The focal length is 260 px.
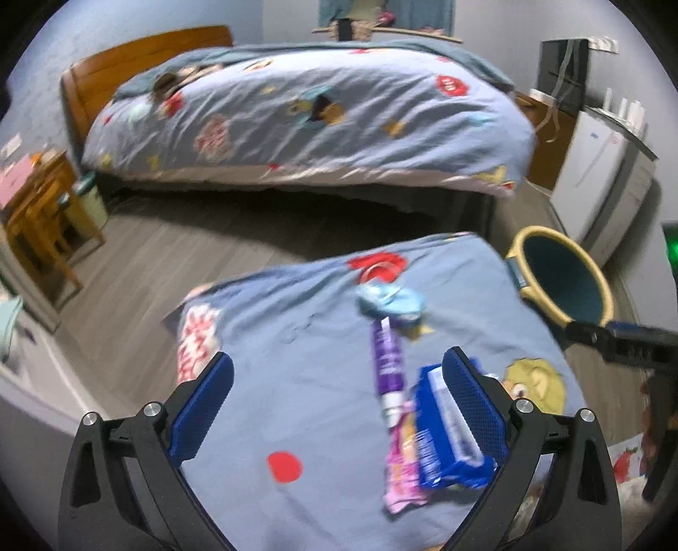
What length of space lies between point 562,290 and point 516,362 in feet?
1.141

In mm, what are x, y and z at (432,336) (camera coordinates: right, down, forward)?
(120, 73, 319)

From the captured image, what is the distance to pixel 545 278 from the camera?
1.578 ft

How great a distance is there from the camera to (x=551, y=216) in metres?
0.921

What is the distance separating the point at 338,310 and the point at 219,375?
0.254 metres

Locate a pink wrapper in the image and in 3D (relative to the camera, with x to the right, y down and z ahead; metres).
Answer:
(401, 462), at (0.060, 0.179, 0.205)

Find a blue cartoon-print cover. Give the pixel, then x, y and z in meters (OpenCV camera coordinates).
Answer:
[297,322], at (-0.054, 0.055, 0.329)

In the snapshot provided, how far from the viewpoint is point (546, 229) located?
1.381 feet

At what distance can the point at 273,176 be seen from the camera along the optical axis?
24.99 inches

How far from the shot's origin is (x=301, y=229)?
810mm

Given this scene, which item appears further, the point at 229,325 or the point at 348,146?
the point at 348,146

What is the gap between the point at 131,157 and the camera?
30.06 inches

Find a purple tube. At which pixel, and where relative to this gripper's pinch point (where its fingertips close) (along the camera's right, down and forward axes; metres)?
[387, 360], offset (0.052, 0.053, 0.141)

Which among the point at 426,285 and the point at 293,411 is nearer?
the point at 293,411

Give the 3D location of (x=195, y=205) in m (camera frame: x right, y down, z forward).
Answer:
(-0.595, -0.310, 0.934)

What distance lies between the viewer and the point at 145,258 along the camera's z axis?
75.3 cm

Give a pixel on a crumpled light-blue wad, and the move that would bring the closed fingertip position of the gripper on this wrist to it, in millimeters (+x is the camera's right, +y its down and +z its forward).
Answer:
(390, 302), offset (63, -7, 187)

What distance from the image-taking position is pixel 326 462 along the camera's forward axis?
22.0 cm

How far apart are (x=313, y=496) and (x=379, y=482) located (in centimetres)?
6.7

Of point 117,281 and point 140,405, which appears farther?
point 117,281

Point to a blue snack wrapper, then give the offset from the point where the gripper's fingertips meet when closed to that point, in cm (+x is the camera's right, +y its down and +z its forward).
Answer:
(445,428), offset (10.1, 10.7, 7.5)

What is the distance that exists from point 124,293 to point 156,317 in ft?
0.710
